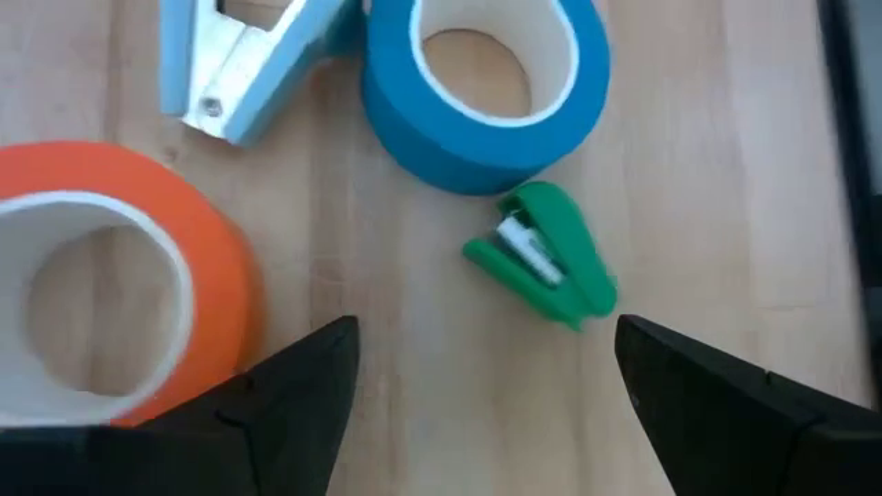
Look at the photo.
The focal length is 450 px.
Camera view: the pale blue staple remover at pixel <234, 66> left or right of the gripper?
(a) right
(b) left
b
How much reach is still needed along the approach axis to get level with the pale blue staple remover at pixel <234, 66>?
0.006 meters
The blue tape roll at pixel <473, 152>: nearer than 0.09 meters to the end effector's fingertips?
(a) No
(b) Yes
b
